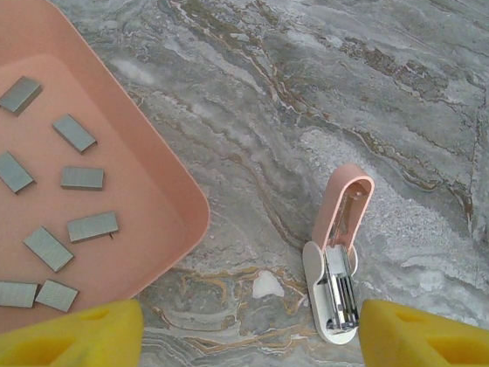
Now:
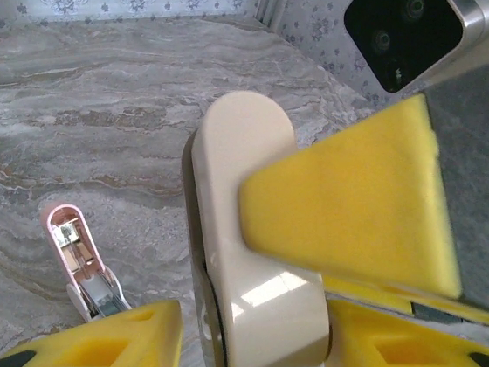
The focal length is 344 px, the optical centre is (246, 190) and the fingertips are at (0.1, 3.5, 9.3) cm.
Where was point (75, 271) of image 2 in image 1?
[330, 236]
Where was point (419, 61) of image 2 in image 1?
out of view
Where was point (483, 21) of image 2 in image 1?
out of view
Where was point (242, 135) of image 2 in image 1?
out of view
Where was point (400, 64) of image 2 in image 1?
out of view
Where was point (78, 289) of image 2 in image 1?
[323, 254]
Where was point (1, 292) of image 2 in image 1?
[250, 209]
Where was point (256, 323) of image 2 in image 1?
out of view
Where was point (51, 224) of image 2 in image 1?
[344, 188]
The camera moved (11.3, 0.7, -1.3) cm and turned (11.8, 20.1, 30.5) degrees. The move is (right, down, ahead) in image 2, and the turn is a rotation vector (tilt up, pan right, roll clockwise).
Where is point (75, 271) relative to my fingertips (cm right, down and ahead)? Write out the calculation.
Same point in image 1: (330, 236)
Lens distortion: small
With the camera's turn undone = (330, 236) rotated by (-11.8, -20.1, -30.5) degrees = (244, 287)
Shift in x = 244 - 75 = 169 px
Pixels from centre = 244 - 246 = -2 px
Depth = (focal length · move right - pixels from centre · move ahead) / shift = (344 · 11.3 - (-2) · (-1.3)) / 169 = (3887.2 - 2.6) / 169 = 3884.6 / 169 = 23.0 cm
Right of the camera = (x - centre x) · depth / focal length = (75 - 246) · 23.0 / 344 = -11.4 cm
Down from the camera = (y - centre y) · depth / focal length = (271 - 190) · 23.0 / 344 = 5.4 cm
From the fingertips = (right, down, depth) - fingertips = (-11.4, 5.4, 23.0) - (0.1, 3.5, 9.3) = (-11.5, 1.9, 13.7) cm
Is that point where the fingertips would close? no
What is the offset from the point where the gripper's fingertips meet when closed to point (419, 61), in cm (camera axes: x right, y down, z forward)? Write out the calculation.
Same point in image 1: out of view, so can't triangulate
Estimated depth ≈ 12.3 cm
Right of the camera = (x - centre x) · depth / focal length = (419 - 246) · 12.3 / 344 = 6.2 cm
Down from the camera = (y - centre y) · depth / focal length = (61 - 190) · 12.3 / 344 = -4.6 cm
From the fingertips = (right, down, depth) - fingertips = (6.2, -4.6, 12.3) - (0.1, 3.5, 9.3) = (6.1, -8.1, 3.0) cm
Is that point where the fingertips would close? no
